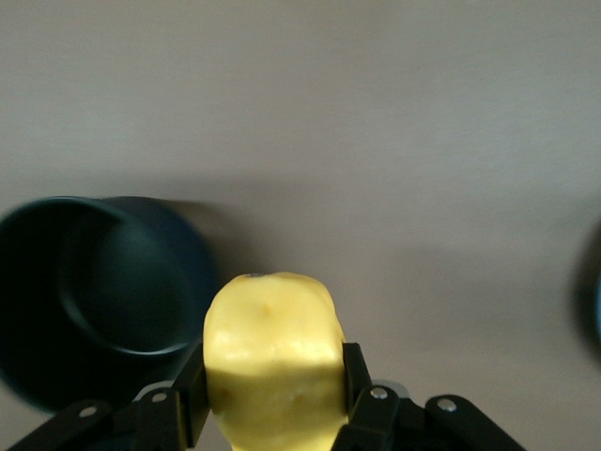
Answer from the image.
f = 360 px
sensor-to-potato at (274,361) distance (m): 0.123
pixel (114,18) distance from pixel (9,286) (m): 0.235
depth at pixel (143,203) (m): 0.286
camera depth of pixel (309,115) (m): 0.304
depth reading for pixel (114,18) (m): 0.304
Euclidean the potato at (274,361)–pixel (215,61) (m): 0.265
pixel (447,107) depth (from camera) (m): 0.294
